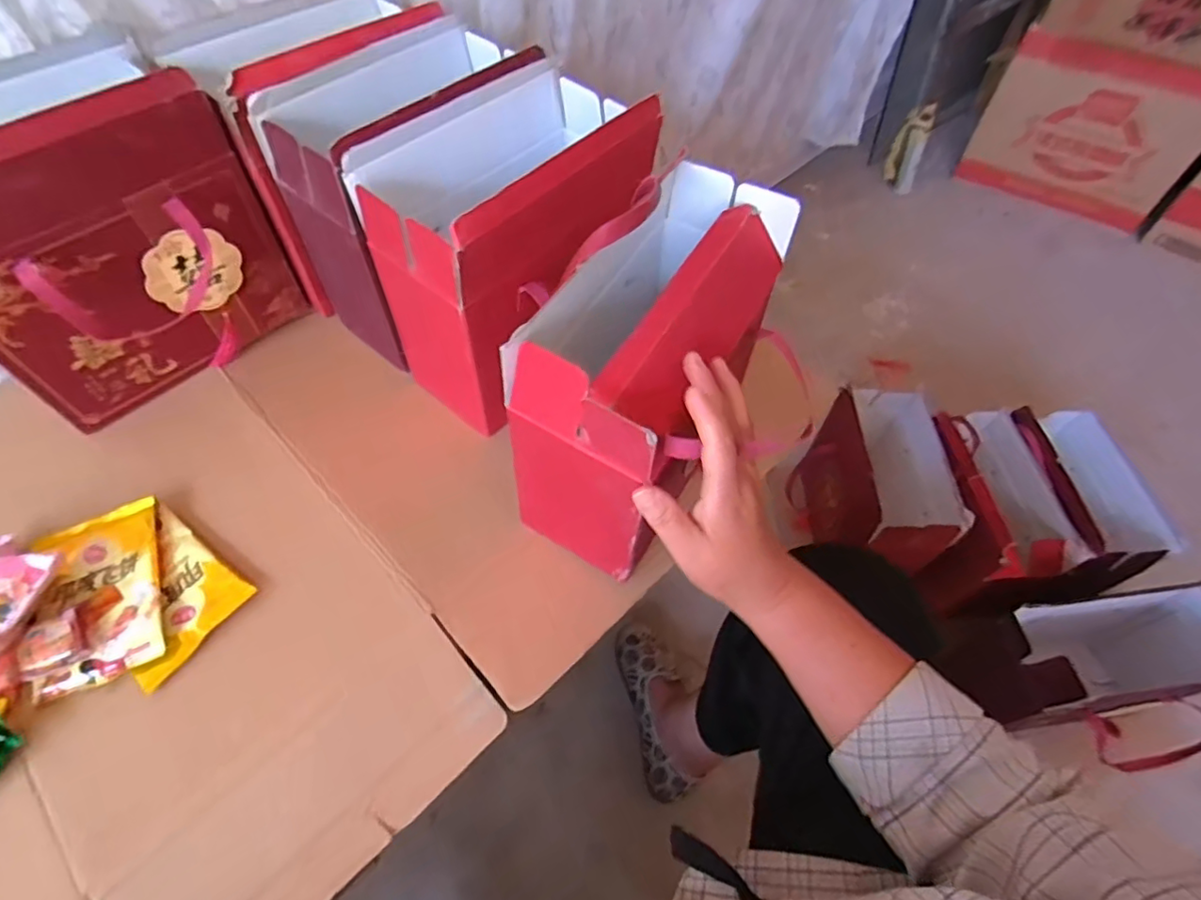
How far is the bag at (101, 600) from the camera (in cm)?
50.1
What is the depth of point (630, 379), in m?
0.432
